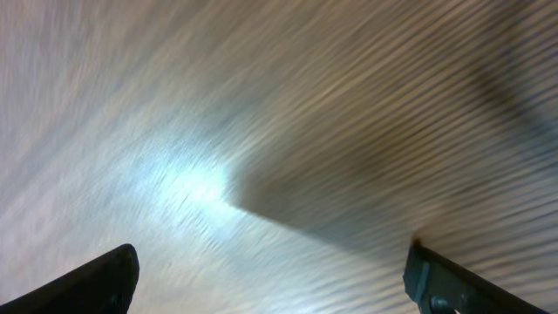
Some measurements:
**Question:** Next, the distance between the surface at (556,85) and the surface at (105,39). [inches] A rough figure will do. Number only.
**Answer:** 6

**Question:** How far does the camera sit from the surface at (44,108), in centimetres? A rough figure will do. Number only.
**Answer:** 15

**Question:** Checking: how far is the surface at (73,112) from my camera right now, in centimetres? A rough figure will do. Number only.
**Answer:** 14

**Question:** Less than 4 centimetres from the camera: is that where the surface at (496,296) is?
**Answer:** No

